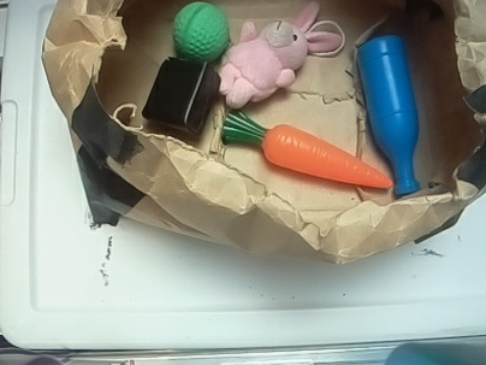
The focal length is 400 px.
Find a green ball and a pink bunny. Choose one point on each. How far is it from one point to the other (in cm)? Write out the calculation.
Green ball: pixel (202, 30), depth ~ 27.0 cm
Pink bunny: pixel (261, 65), depth ~ 27.6 cm
Gap across the image ~ 4.7 cm
Depth gap = 27.6 - 27.0 = 0.6 cm
Distance = sqrt(gap across the image**2 + depth gap**2) = sqrt(4.7**2 + 0.6**2) = 4.7 cm
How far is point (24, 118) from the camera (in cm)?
29.8
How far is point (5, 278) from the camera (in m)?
0.290
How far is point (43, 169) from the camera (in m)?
0.295
